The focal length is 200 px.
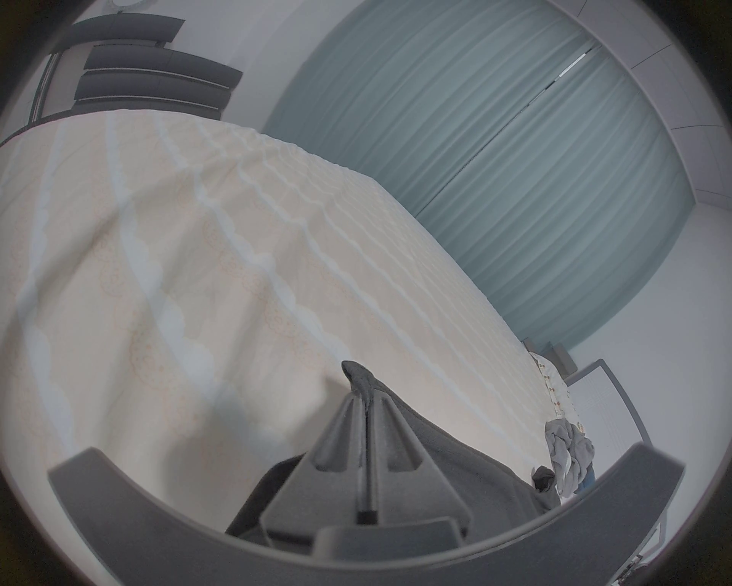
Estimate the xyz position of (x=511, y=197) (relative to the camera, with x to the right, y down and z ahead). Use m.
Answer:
(0.956, -0.622, 1.025)

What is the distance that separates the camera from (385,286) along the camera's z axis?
0.253 m

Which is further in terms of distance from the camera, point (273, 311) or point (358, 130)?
point (358, 130)

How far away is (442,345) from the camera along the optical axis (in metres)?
0.256

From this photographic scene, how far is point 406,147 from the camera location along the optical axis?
1158mm

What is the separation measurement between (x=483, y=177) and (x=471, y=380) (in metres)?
1.339

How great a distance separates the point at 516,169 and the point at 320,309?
1526mm

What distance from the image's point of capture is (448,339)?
0.931 feet

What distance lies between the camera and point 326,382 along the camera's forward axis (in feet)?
0.389

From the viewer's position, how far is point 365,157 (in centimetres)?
128.3

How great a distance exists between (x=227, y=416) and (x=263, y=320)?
0.060m

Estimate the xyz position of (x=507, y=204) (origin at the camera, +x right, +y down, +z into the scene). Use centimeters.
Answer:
(93.5, -58.0, 105.1)

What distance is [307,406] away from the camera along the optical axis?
0.329 feet

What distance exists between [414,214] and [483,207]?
47.2cm

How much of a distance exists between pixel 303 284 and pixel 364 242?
0.168m

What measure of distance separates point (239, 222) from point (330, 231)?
12.2 cm

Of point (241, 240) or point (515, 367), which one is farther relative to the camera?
point (515, 367)

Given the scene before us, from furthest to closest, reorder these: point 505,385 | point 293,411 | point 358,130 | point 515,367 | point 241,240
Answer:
point 358,130
point 515,367
point 505,385
point 241,240
point 293,411

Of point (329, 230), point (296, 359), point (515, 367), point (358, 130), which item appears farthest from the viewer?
point (358, 130)

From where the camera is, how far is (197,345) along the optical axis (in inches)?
3.15

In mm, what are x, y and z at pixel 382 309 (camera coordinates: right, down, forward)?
(20, 17, 213)

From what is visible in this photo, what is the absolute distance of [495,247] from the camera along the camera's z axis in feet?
3.841
